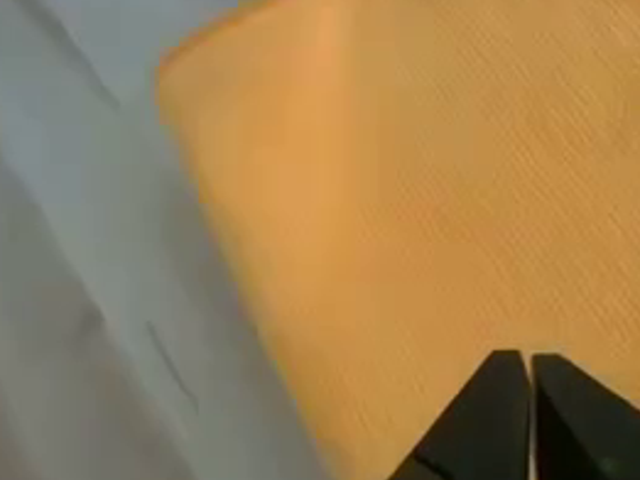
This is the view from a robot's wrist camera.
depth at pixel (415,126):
221 mm
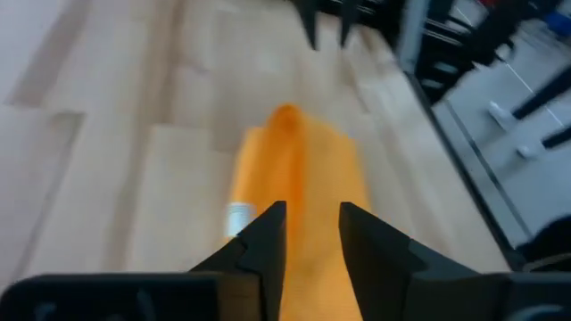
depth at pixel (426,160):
315 mm
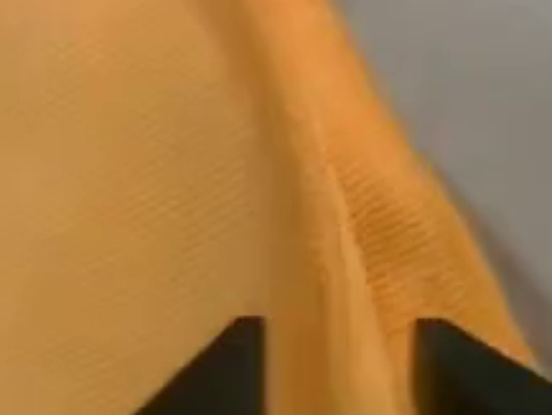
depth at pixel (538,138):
152 mm
